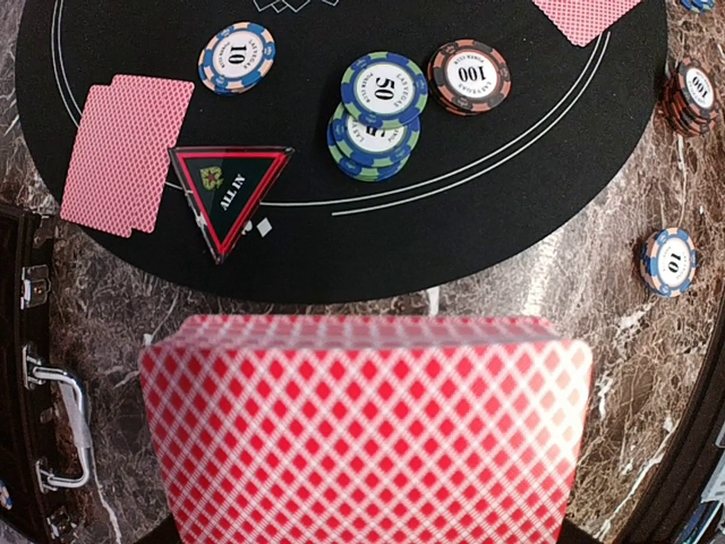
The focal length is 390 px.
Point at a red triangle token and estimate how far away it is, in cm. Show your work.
Location: (230, 195)
Endpoints: (231, 147), (231, 251)
Apparent size = 251 - 147 = 104 px
Actual size ≈ 5.3 cm
Depth = focal length · actual size / apparent size = 390 · 5.3 / 104 = 19.9 cm
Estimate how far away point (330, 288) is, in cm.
19.4
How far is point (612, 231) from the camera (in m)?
0.183
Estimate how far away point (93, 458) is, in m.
0.222
